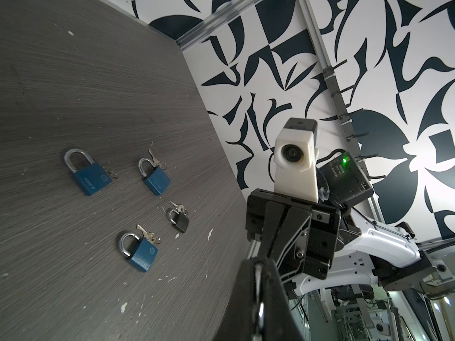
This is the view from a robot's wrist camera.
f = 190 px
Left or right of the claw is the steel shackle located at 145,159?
left
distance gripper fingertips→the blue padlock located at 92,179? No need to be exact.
~290 millimetres
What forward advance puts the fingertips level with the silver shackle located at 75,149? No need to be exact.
~190 millimetres
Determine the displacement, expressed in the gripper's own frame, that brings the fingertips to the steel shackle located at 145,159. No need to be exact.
211 millimetres left, 73 millimetres down and 278 millimetres forward
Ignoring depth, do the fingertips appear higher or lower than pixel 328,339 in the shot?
higher
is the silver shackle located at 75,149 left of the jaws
yes
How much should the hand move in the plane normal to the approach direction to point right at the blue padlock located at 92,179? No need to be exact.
228 millimetres left and 52 millimetres down
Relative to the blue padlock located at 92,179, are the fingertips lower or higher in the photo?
lower
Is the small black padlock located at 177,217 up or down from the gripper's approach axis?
down
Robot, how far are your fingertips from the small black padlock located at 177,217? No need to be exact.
~350 millimetres
